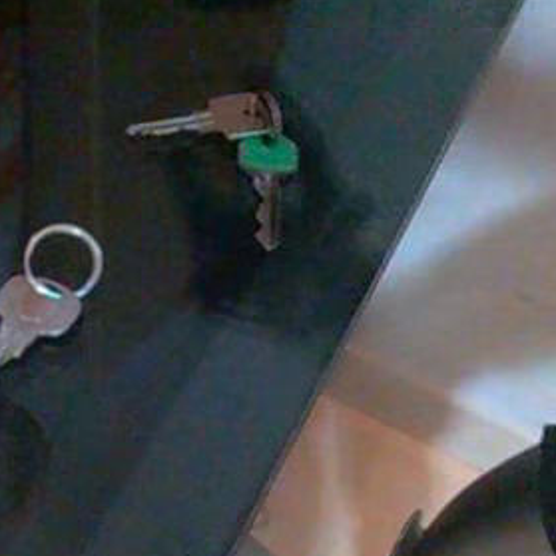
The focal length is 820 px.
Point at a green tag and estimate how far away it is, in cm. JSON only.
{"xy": [270, 154], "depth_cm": 28.3}
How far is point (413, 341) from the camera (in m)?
0.873
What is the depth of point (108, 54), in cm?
29.4
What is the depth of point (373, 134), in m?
0.293
